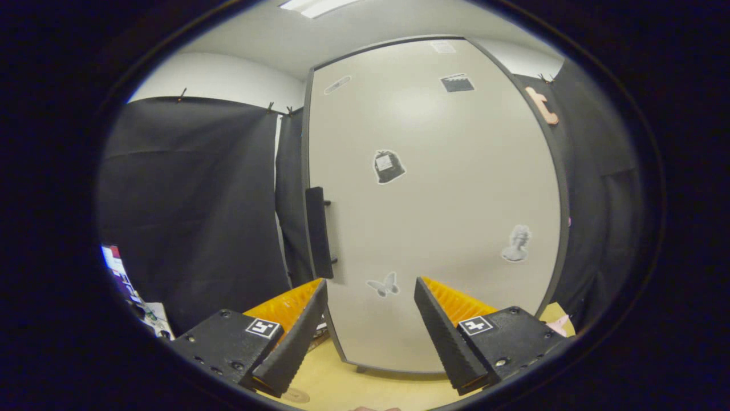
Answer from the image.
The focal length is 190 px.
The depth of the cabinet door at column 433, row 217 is 0.217 m.
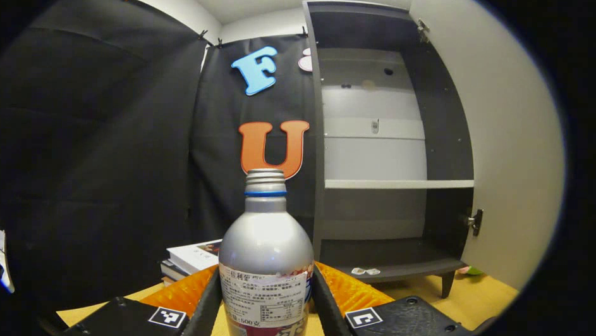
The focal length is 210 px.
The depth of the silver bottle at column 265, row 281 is 0.083 m.
